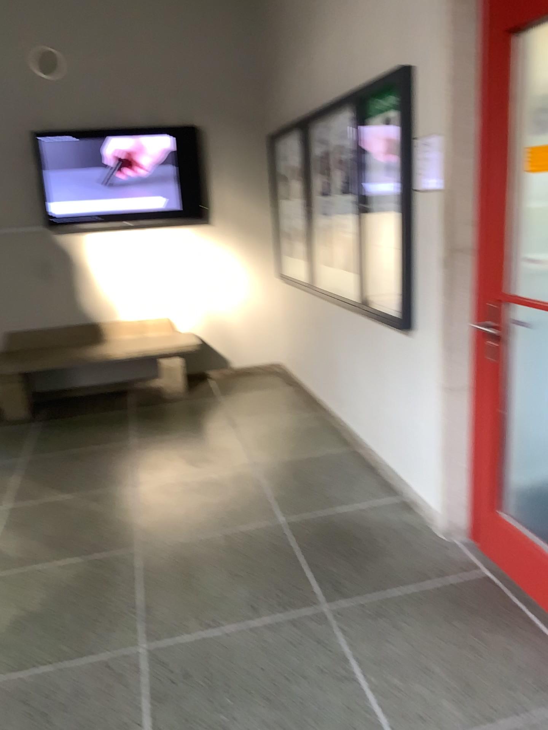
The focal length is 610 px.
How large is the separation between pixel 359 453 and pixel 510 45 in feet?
7.54

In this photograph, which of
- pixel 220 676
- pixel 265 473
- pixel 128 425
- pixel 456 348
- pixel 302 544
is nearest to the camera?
pixel 220 676

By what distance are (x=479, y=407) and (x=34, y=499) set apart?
2411mm

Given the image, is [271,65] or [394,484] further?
[271,65]

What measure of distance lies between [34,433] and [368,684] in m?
3.22

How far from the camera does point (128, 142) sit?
189 inches

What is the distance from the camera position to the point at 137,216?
493cm

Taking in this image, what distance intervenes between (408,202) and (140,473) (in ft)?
7.03

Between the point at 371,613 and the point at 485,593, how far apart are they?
0.46 meters

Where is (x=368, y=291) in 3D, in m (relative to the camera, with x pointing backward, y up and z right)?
(-3.28, 0.39, 0.50)

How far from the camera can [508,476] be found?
93.7 inches

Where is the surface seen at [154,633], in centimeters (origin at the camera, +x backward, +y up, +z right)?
(-224, -99, -44)

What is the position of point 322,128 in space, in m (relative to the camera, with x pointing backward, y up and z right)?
(-3.69, 1.42, 0.29)

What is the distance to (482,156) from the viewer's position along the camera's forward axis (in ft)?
7.24

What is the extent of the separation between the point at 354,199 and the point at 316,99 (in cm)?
89

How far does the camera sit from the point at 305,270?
4.41 m

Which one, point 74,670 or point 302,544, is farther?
point 302,544

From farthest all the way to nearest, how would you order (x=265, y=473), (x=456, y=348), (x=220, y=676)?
(x=265, y=473) > (x=456, y=348) > (x=220, y=676)

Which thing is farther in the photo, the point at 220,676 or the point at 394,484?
the point at 394,484

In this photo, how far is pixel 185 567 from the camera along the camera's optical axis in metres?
2.62

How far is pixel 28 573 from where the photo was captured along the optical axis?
8.74 feet

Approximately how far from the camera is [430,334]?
2686mm

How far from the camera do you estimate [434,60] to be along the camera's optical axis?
2398mm
